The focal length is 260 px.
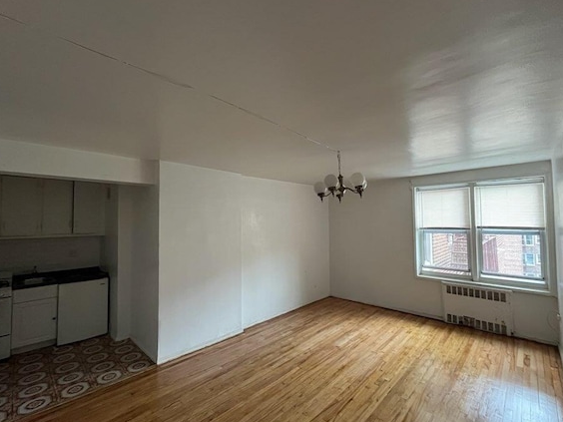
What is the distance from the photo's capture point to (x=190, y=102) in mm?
1762

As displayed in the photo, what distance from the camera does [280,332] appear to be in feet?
13.8

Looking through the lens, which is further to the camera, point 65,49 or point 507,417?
point 507,417

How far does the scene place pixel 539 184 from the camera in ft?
12.2

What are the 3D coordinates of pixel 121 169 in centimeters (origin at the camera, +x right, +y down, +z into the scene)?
(-192, -50, 316)

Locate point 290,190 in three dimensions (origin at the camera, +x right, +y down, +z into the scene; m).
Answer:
(0.19, -0.43, 5.38)

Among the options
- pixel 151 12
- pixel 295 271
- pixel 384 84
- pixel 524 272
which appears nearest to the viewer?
pixel 151 12

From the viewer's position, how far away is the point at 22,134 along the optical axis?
2.31 metres

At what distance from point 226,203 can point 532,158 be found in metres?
4.28

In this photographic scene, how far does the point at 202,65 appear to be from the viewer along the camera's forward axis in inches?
53.3

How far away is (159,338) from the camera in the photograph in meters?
3.26

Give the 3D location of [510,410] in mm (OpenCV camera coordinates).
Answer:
(2079, 1812, 2399)

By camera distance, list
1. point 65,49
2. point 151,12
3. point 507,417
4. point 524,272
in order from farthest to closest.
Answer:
point 524,272 > point 507,417 > point 65,49 > point 151,12

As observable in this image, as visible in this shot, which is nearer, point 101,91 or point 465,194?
point 101,91

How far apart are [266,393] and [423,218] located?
3.93 meters

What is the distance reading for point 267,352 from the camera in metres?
3.54

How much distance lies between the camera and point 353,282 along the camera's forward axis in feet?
18.8

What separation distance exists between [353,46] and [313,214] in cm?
473

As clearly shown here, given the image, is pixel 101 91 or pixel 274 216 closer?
pixel 101 91

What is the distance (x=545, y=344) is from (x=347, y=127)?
13.7ft

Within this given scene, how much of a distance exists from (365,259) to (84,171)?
16.3 ft

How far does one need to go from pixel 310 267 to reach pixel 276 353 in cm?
240

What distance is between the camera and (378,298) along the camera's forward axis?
5.33m
